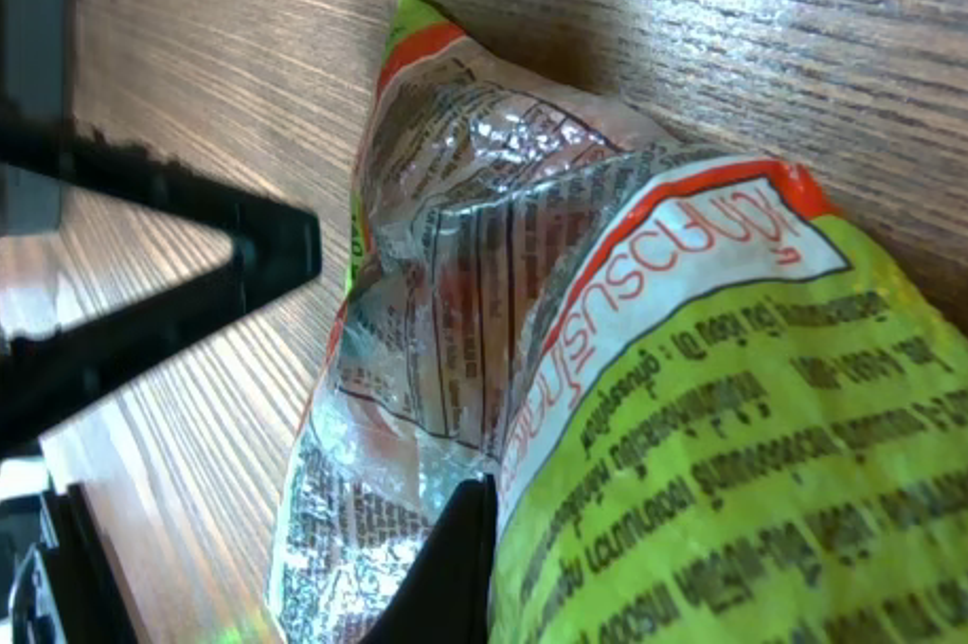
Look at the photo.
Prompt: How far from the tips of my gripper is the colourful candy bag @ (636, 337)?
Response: 4.3 centimeters

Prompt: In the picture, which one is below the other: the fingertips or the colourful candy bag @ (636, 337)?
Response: the fingertips

